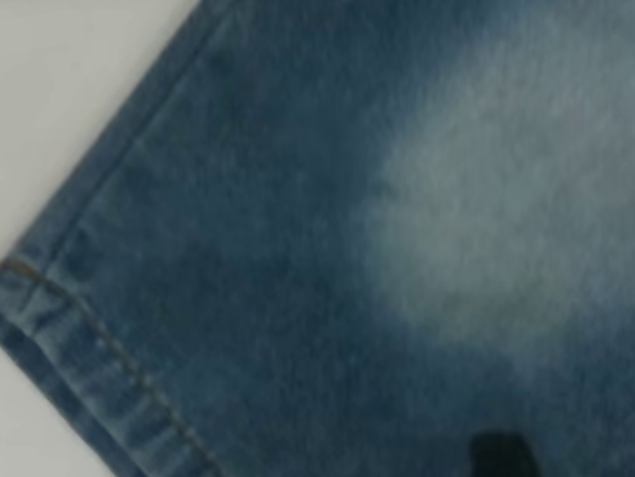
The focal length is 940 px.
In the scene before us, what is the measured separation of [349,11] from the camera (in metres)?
0.266

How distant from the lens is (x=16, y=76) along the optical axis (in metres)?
0.273

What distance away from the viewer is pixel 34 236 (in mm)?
270

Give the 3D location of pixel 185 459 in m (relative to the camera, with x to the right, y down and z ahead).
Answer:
(-0.037, 0.062, 0.267)

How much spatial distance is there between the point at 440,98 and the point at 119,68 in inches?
3.53

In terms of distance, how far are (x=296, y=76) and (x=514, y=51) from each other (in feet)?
0.202

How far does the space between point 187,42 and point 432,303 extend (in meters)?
0.100

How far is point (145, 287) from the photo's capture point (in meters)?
0.266

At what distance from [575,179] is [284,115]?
85mm

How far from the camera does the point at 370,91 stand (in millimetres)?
266

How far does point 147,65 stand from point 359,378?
106 millimetres

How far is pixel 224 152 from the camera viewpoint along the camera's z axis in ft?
0.872

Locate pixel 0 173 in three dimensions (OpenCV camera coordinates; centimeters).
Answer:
(-8.8, -1.8, 27.2)

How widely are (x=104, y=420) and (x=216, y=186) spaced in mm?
73

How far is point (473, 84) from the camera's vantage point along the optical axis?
0.876 feet

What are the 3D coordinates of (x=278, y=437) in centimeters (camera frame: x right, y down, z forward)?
(-1.1, 5.7, 26.8)

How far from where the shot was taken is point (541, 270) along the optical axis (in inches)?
10.58

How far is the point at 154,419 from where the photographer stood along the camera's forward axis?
266 millimetres
